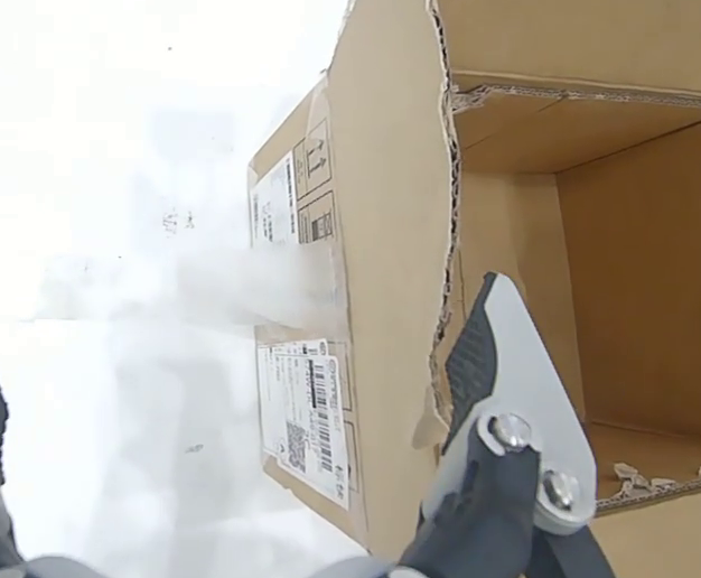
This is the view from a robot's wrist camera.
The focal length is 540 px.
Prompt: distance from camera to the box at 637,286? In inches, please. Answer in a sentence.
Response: The depth of the box at 637,286 is 19.1 inches.

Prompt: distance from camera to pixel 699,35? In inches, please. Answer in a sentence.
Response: The depth of pixel 699,35 is 13.2 inches.

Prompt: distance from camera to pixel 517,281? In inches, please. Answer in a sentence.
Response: The depth of pixel 517,281 is 20.2 inches.

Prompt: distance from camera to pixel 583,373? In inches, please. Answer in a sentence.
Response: The depth of pixel 583,373 is 21.0 inches.

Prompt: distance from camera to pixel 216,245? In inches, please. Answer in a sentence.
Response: The depth of pixel 216,245 is 15.5 inches.

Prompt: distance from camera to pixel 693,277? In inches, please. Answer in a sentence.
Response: The depth of pixel 693,277 is 17.5 inches.

